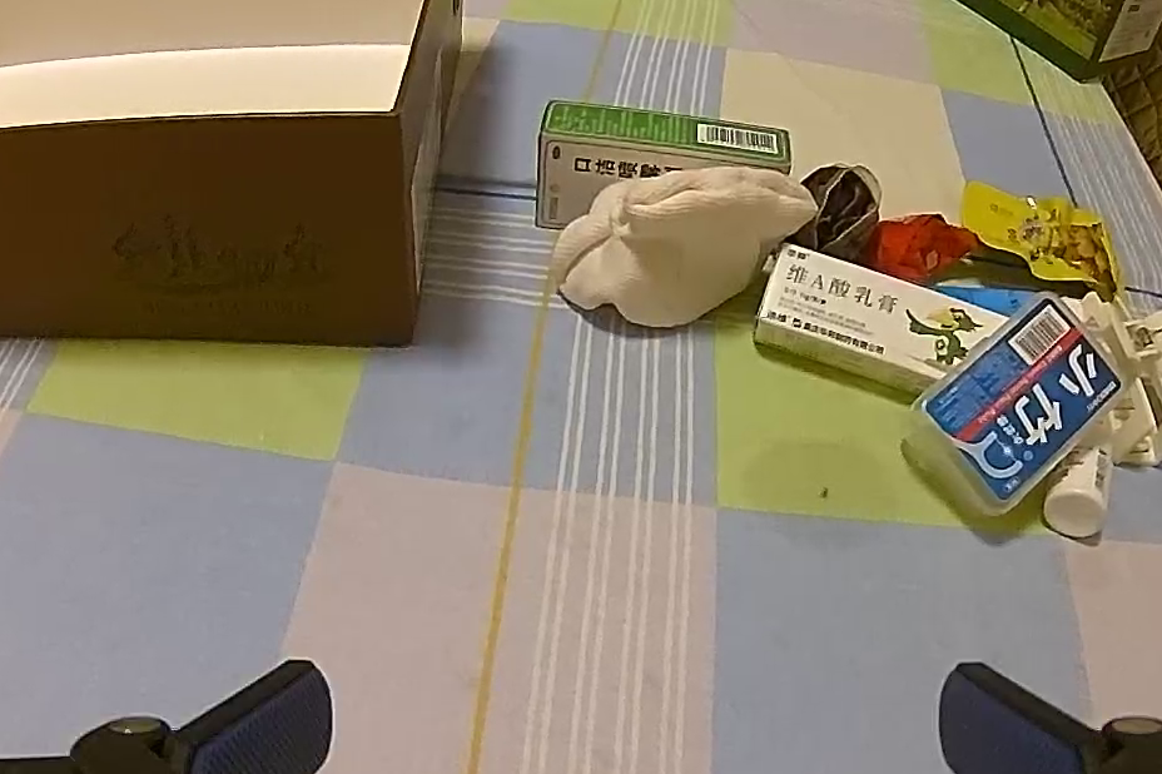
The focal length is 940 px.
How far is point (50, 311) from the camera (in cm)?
33.7
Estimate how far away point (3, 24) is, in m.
0.440
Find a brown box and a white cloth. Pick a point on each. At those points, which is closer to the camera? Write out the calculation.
Brown box: at (4, 178), depth ≈ 27.8 cm
White cloth: at (664, 246), depth ≈ 36.1 cm
Comparison: 27.8 < 36.1
Answer: brown box
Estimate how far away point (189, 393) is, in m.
0.344
